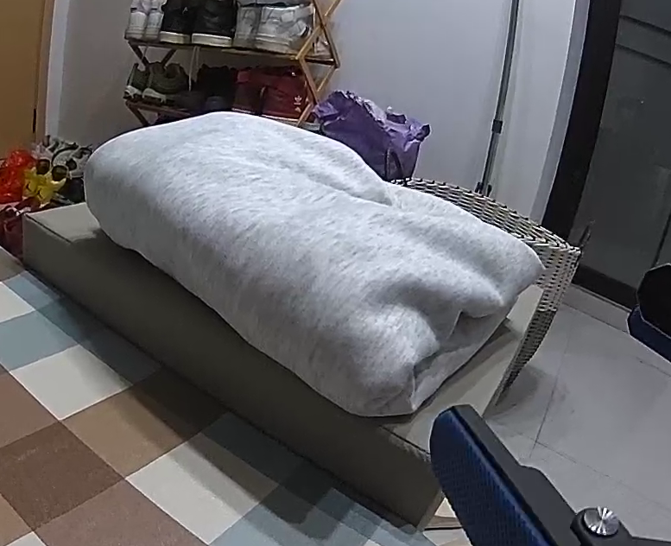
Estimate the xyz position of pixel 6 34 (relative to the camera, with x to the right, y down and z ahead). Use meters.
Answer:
(-1.324, -1.020, 1.763)

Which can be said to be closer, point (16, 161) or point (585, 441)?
point (585, 441)

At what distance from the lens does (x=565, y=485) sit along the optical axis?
3.305 ft

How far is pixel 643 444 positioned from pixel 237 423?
4.244 ft

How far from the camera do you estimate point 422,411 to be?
0.32 metres

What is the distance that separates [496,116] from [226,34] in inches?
31.62

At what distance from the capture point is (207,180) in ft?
1.20

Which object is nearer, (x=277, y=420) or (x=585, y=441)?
(x=277, y=420)

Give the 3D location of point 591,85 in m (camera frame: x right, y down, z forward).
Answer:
(0.917, -0.616, 1.614)

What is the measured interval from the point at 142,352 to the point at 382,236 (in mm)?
209

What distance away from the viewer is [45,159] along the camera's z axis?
1.75m

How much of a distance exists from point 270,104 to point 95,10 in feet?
3.83

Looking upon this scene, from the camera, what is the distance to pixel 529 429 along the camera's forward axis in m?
1.16

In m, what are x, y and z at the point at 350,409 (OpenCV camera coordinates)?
(0.010, 0.076, 0.297)

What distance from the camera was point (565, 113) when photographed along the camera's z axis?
4.774 feet

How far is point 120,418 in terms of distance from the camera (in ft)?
1.05

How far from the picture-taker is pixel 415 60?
1494 mm

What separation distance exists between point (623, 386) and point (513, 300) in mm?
1340

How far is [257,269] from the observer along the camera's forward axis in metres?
0.32

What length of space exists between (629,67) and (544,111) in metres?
0.56

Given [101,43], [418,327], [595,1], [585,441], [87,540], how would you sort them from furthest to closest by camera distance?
[101,43] > [595,1] > [585,441] > [418,327] > [87,540]

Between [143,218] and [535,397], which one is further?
[535,397]

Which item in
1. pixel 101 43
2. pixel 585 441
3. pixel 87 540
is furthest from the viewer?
pixel 101 43
